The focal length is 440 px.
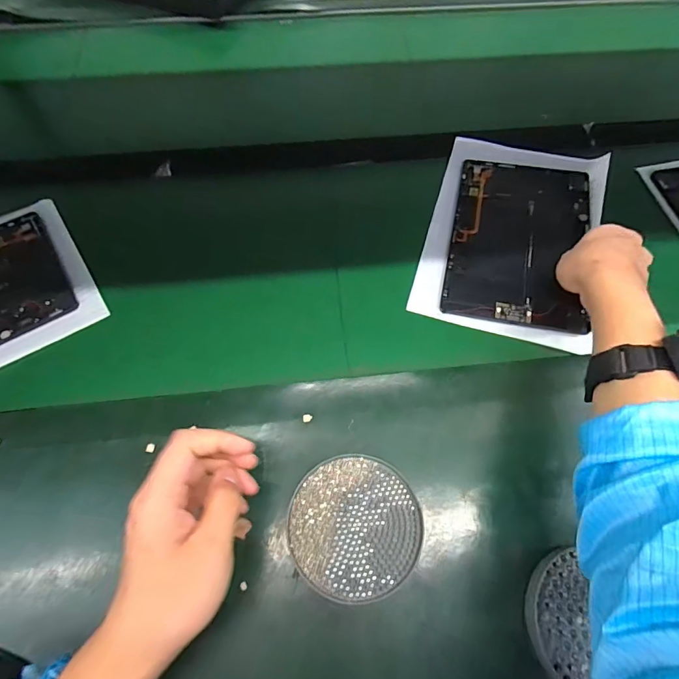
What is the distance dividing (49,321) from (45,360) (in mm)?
41

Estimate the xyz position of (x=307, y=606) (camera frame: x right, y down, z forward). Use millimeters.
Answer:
(-27, 222, 363)

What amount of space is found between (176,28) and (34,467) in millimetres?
683

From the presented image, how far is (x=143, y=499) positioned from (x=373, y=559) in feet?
0.652

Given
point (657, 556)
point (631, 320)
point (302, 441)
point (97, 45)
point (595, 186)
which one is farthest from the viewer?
point (97, 45)

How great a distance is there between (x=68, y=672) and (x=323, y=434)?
239 mm

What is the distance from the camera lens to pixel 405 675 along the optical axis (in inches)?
13.68

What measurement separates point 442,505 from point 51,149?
3.067 ft

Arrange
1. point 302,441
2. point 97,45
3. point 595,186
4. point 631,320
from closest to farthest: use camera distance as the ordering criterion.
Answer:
point 631,320 → point 302,441 → point 595,186 → point 97,45

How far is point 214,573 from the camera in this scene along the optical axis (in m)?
0.263

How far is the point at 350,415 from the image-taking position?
421mm

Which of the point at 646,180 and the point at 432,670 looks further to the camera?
the point at 646,180

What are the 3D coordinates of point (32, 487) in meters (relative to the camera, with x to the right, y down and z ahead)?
(-0.285, 0.138, 0.406)

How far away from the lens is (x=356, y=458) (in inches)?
15.62

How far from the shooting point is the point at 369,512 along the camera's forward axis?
38.1 centimetres

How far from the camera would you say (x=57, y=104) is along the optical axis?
0.778 meters

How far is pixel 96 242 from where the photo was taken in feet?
2.519

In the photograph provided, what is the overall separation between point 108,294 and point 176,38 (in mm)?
487

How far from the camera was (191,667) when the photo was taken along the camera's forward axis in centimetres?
34.0

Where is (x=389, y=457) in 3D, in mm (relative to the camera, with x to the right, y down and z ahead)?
(47, 111, 413)

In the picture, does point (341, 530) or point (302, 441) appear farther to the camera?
point (302, 441)

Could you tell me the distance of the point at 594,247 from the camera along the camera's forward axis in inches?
15.81

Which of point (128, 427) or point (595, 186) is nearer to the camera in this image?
point (128, 427)
